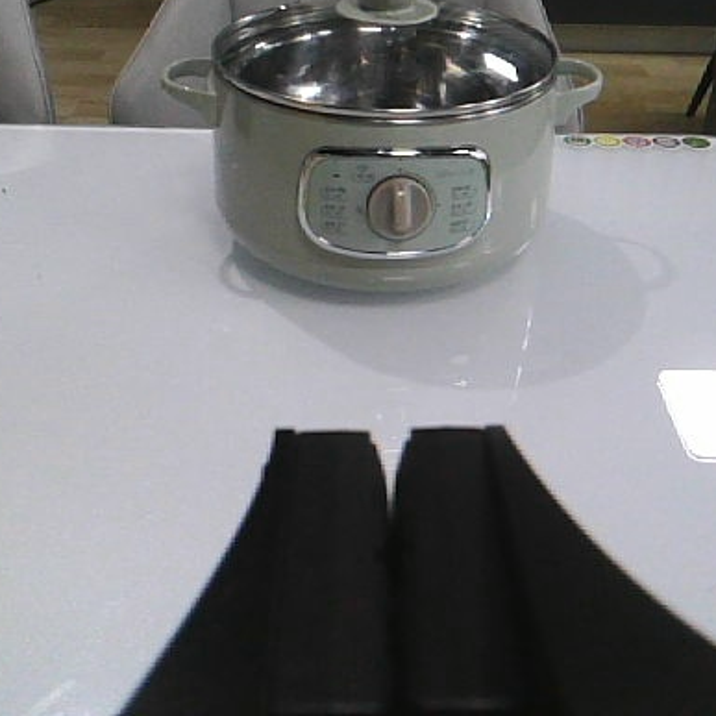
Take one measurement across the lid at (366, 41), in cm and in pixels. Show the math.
True size ≈ 23.4 cm
Edges: (215, 41), (550, 41)
Size in pixels = 550 - 215 = 335 px
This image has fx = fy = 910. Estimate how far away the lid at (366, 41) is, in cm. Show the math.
Distance = focal length · true size / size in pixels = 910 · 23.4 / 335 = 63.6 cm
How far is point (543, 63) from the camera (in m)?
0.617
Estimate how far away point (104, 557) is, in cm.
42.8
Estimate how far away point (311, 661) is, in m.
0.078
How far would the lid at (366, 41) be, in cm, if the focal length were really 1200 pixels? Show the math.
Distance = focal length · true size / size in pixels = 1200 · 23.4 / 335 = 83.8 cm
